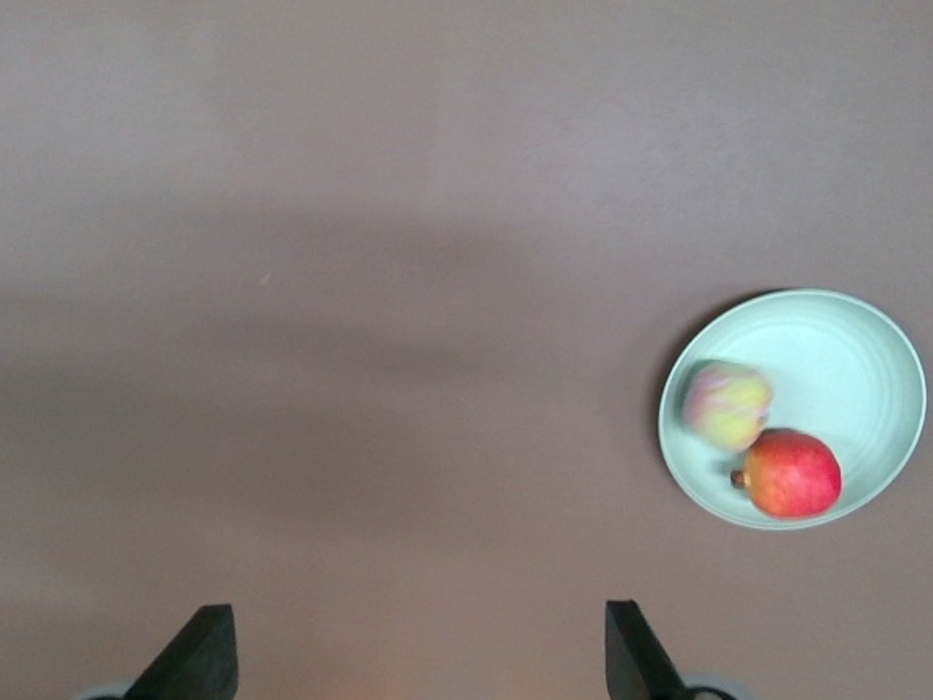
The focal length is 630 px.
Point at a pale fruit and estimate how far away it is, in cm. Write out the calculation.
Pixel: (729, 394)
Endpoints: (713, 445), (740, 365)
Apparent size = √((740 − 713)² + (445 − 365)²) = 84 px
Actual size ≈ 7.3 cm
Distance = focal length × actual size ÷ apparent size = 630 × 7.3 ÷ 84 = 54.8 cm
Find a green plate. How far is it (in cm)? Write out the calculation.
Pixel: (841, 367)
Endpoints: (660, 409), (925, 409)
Apparent size = 925 − 660 = 265 px
Actual size ≈ 23.2 cm
Distance = focal length × actual size ÷ apparent size = 630 × 23.2 ÷ 265 = 55.2 cm
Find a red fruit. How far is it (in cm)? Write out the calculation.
Pixel: (791, 472)
Endpoints: (765, 511), (819, 440)
Apparent size = √((819 − 765)² + (511 − 440)²) = 89 px
Actual size ≈ 7.5 cm
Distance = focal length × actual size ÷ apparent size = 630 × 7.5 ÷ 89 = 53.1 cm
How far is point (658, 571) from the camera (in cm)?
64.8
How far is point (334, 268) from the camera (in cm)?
59.3
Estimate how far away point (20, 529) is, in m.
0.73
